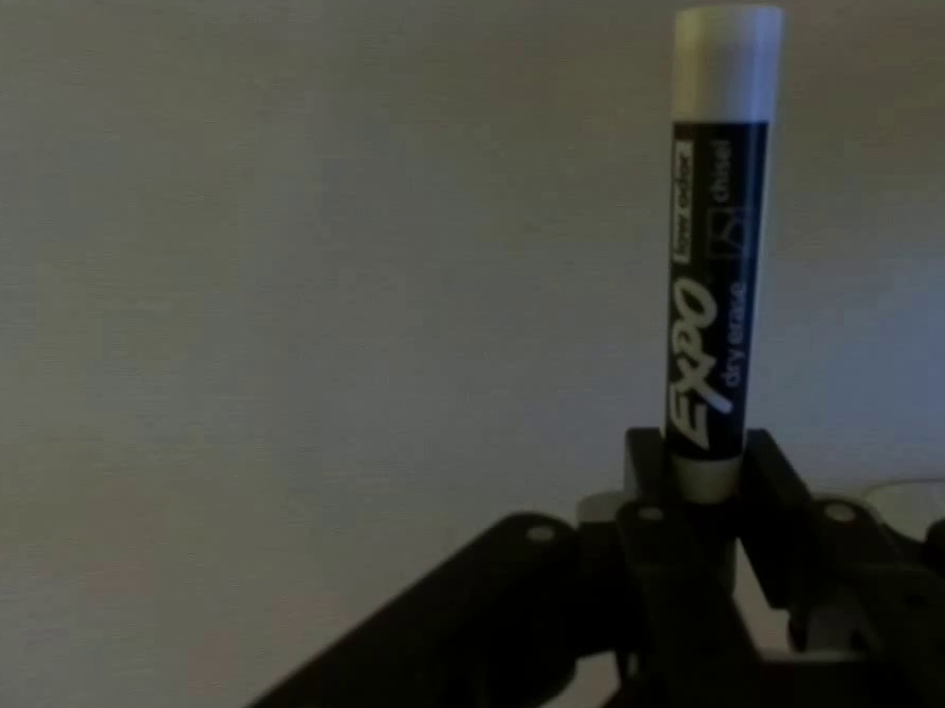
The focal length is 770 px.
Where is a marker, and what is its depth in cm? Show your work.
Pixel: (728, 35)
Opposite edges: (670, 252), (758, 255)
Size in the image = sqrt((758 - 670)^2 + (255 - 252)^2) = 88 px
Actual size ≈ 1.5 cm
Depth = focal length * actual size / size in the image = 770 * 1.5 / 88 = 13.1 cm
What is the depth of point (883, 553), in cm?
11.4
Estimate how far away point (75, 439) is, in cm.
31.0
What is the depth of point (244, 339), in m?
0.273
